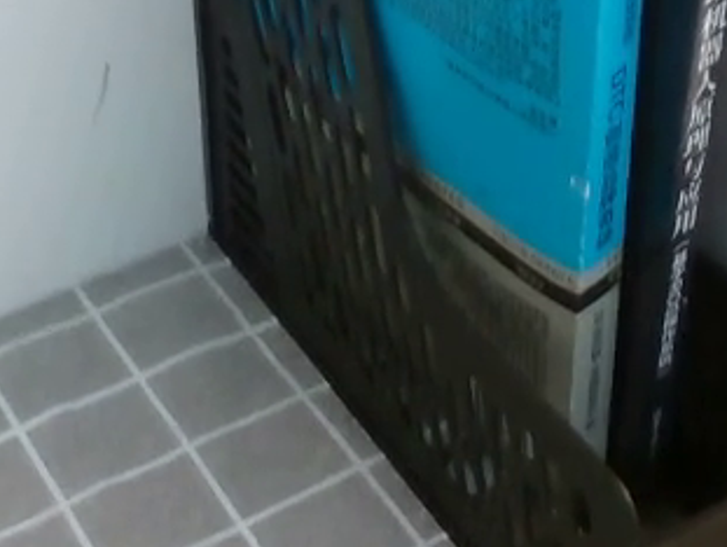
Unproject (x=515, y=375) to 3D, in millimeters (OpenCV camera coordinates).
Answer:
(44, 29, 412)

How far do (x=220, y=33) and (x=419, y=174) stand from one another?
0.114 m

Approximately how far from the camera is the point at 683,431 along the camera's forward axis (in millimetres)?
487

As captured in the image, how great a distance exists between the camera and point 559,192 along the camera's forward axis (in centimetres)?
39.0

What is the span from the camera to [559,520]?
1.376 ft

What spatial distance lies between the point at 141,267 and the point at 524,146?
0.251m

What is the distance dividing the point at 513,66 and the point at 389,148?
0.063 m

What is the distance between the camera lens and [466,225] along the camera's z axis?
0.431 metres

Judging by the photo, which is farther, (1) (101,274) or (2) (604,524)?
(1) (101,274)

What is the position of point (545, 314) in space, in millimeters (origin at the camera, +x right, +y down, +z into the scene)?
(55, 12, 426)

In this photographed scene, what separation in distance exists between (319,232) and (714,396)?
0.144 meters

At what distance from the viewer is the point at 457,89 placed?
40.0 cm

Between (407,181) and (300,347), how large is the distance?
0.137 m

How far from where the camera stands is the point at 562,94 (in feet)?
1.203

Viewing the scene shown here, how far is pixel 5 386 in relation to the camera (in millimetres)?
550

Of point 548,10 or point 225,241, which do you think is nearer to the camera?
point 548,10

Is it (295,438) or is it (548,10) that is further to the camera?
(295,438)

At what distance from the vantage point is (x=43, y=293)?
0.572 m

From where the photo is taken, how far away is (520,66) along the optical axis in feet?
1.219

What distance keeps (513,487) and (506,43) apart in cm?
14.5

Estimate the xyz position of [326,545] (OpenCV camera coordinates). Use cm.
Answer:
(-1.3, 9.6, 50.3)
